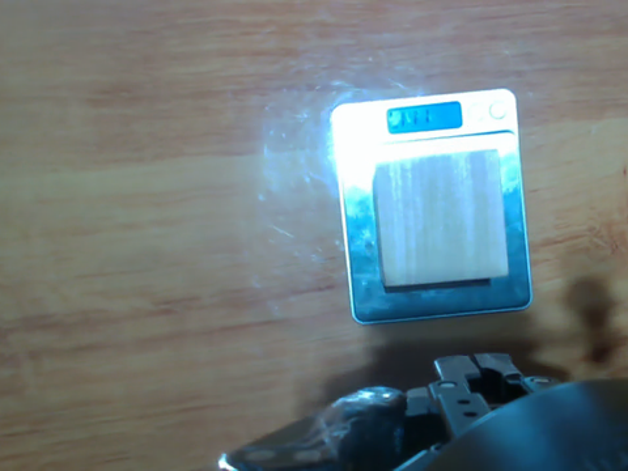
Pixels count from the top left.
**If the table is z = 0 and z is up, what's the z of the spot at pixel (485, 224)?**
73 mm

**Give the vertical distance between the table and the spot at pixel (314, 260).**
0 mm

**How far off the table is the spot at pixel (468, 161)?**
72 mm

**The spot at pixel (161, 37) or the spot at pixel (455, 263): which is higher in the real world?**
the spot at pixel (455, 263)

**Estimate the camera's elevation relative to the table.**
353 mm

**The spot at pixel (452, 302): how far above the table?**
16 mm

